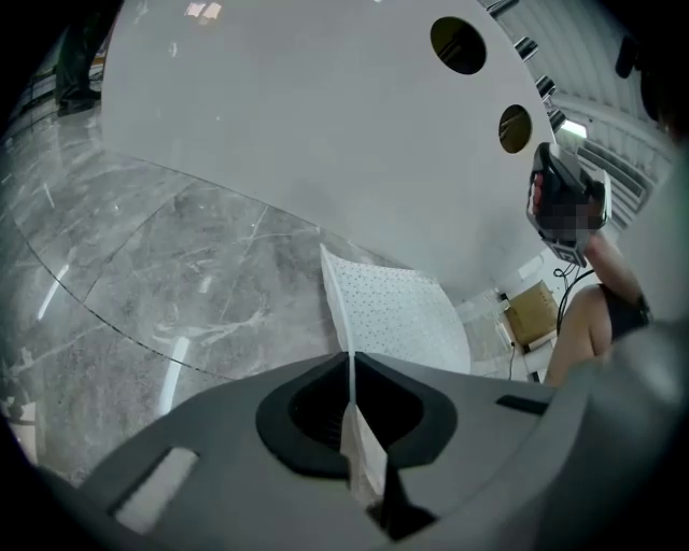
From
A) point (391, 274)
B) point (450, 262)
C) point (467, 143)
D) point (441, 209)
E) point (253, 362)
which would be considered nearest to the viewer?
point (253, 362)

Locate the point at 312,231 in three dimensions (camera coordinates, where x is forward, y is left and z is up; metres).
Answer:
(0.352, 0.076, 0.093)

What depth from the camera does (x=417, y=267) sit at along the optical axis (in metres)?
0.495

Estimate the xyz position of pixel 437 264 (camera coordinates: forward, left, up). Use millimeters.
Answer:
(484, -290, 30)

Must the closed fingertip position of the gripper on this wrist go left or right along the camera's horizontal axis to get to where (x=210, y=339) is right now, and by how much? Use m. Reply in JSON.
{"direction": "left", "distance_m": 0.168}

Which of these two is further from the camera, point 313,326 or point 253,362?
point 313,326

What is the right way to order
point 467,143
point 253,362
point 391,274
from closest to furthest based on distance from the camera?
point 253,362, point 467,143, point 391,274

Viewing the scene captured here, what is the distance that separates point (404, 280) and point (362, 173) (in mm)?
296

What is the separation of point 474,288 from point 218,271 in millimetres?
859

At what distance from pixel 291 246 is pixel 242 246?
0.086m

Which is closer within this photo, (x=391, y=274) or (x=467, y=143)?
(x=467, y=143)

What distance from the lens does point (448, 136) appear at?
8.37 inches

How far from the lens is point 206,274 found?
0.182 m

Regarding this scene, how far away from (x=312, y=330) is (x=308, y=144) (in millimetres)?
308

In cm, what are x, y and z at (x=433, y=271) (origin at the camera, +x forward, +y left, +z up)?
(51.4, -29.1, 0.6)

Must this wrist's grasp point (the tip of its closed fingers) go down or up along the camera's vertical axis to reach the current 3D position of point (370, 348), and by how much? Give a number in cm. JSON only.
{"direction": "down", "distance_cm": 7.5}

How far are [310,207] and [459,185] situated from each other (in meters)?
0.326

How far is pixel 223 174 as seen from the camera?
25.5 centimetres

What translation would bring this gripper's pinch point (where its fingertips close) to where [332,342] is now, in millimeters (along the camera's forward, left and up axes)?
(126, 31, -52)

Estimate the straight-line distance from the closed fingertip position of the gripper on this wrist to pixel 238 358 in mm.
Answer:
151

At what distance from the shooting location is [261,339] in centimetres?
18.5

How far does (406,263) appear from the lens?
1.572ft

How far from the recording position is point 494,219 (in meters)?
0.341

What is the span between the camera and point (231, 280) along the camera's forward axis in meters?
0.201

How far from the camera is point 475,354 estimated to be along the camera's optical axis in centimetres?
50.5

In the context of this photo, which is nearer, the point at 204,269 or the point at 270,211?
the point at 204,269
